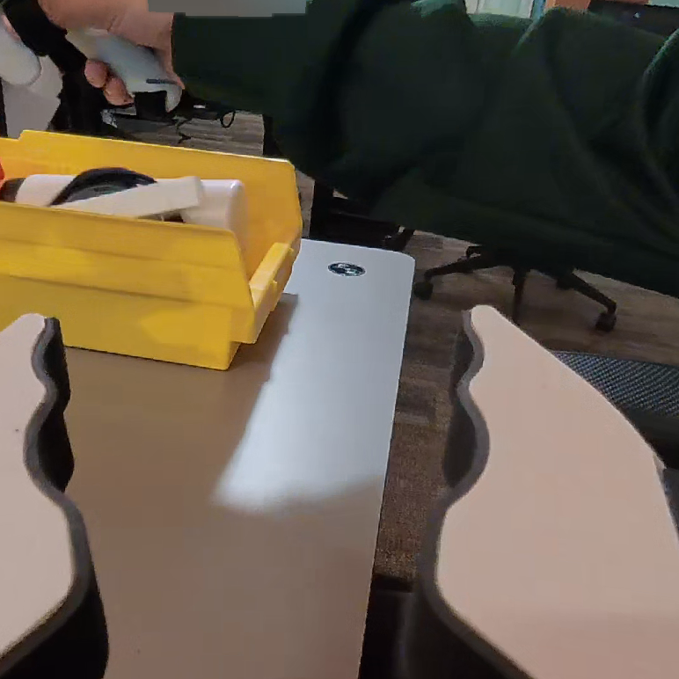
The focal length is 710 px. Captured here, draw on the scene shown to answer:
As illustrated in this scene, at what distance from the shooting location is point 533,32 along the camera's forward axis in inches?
16.19

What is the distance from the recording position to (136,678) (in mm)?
250

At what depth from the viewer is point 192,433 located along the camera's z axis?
401 millimetres

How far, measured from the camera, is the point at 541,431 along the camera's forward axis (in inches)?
3.86

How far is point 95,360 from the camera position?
0.464 m

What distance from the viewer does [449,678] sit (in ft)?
0.234

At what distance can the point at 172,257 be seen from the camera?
42.7 cm

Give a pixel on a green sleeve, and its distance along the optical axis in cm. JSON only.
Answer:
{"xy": [520, 117], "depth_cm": 41.1}

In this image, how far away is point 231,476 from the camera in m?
0.368
